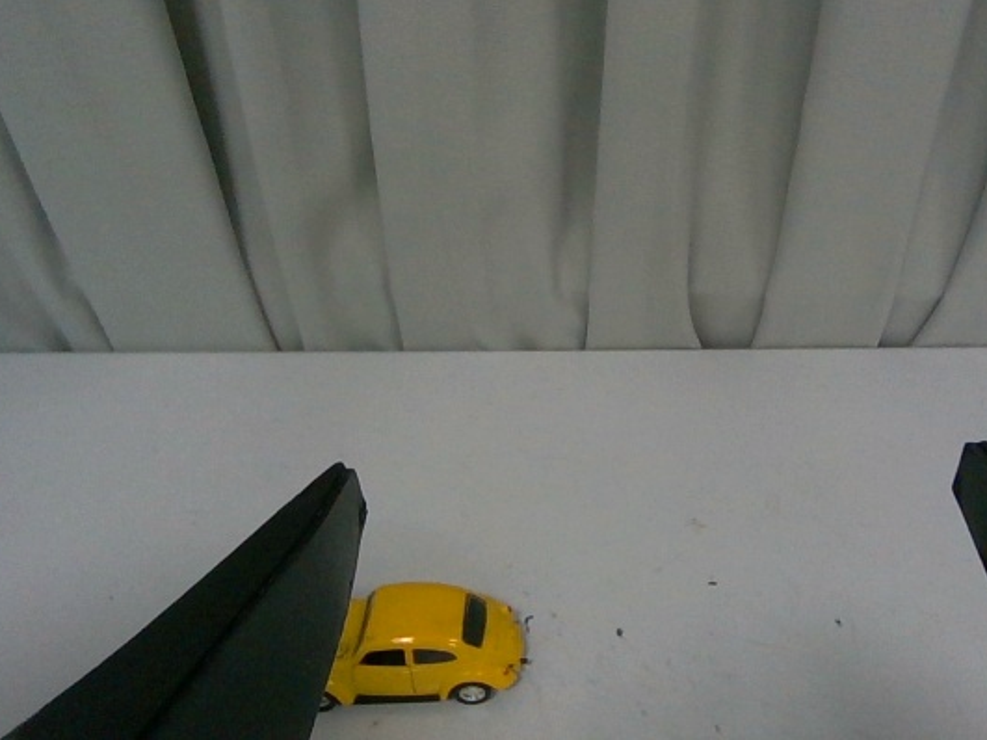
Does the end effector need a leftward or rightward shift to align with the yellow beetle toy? left
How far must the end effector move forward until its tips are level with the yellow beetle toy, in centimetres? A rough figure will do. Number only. 12
